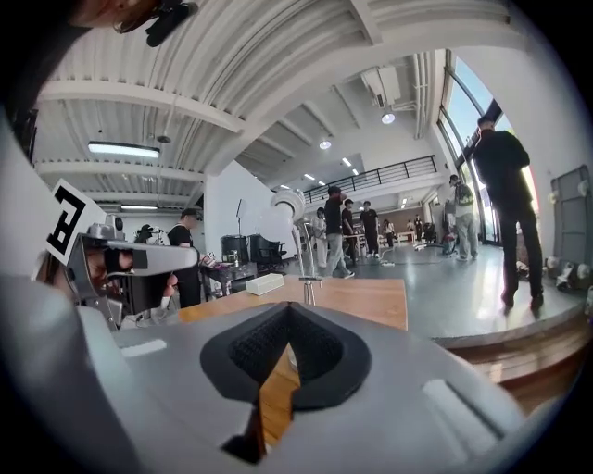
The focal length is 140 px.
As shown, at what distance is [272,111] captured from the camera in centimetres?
136.4

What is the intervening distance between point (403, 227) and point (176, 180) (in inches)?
359.14

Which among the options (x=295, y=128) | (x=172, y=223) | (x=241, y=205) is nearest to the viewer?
(x=241, y=205)

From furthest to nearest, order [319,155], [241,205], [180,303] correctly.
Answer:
1. [319,155]
2. [241,205]
3. [180,303]

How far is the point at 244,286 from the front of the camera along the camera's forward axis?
7.416ft

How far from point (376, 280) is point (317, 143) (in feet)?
26.042

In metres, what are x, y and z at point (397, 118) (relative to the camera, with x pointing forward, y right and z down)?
(4.232, 4.520, -4.987)

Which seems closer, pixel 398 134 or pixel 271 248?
pixel 271 248

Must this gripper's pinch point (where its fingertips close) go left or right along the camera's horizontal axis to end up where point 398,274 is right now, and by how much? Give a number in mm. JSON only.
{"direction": "right", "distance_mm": 1844}

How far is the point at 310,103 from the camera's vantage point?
418.6 cm

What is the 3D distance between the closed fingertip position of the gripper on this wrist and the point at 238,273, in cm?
166.3

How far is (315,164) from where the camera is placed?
7.105m

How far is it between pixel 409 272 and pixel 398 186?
4.298 meters

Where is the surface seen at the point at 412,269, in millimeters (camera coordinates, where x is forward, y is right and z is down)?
(2134, 2235, 699)

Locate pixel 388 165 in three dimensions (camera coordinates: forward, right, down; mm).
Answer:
(5043, 4084, -2939)

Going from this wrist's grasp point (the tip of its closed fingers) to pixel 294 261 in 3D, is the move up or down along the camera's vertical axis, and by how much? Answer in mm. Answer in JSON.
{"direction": "down", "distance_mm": 1032}

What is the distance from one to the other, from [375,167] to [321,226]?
15.022 feet

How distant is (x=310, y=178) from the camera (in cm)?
847.2

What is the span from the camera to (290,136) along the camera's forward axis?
19.923 ft

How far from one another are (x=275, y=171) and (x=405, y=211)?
7.944 meters

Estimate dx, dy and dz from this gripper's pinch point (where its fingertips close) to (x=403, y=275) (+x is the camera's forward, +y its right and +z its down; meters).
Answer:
(1.865, 1.861, 0.670)

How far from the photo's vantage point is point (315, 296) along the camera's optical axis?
30.48 inches

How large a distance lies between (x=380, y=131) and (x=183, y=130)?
713.8cm

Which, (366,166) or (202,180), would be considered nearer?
(202,180)

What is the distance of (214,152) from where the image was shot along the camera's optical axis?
7.369ft

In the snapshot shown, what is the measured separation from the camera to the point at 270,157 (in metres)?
7.120

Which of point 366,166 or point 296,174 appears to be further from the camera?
point 296,174
